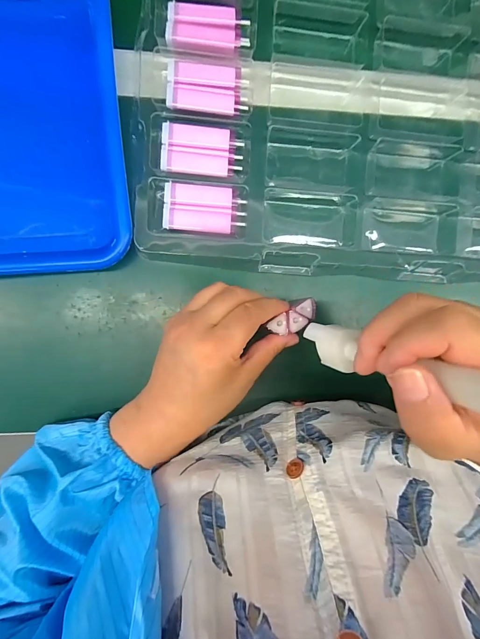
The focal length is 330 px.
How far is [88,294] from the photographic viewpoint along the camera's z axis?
0.298 m

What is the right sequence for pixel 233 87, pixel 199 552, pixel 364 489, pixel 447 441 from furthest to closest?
pixel 233 87, pixel 364 489, pixel 199 552, pixel 447 441

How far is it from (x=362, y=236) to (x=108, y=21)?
27.8cm

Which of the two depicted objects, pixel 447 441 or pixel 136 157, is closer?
pixel 447 441

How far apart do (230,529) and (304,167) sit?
0.299 meters

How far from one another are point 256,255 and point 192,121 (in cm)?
12.8

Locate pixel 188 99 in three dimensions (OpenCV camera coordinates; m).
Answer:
(-0.044, -0.187, 0.283)

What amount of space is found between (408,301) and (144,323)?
219mm

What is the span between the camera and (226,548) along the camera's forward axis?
0.609 ft

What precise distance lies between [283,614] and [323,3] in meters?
0.462

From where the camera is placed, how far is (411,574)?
16.4cm

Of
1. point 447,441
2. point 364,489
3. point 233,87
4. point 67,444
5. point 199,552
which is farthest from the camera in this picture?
point 233,87

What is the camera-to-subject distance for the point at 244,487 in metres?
0.210

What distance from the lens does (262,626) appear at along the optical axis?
0.510 ft

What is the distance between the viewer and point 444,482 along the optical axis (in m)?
0.191

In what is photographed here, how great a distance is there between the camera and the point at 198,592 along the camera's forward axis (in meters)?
0.162

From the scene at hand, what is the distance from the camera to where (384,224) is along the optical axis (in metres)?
0.329

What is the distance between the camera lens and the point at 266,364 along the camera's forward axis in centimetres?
26.1

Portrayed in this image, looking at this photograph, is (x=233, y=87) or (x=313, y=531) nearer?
(x=313, y=531)

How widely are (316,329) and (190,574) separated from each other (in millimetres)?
162

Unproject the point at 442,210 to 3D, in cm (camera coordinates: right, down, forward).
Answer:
(20.1, -10.8, 33.0)

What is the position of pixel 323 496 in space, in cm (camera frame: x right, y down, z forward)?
(4.9, 10.4, 19.7)

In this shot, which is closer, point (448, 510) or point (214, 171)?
point (448, 510)
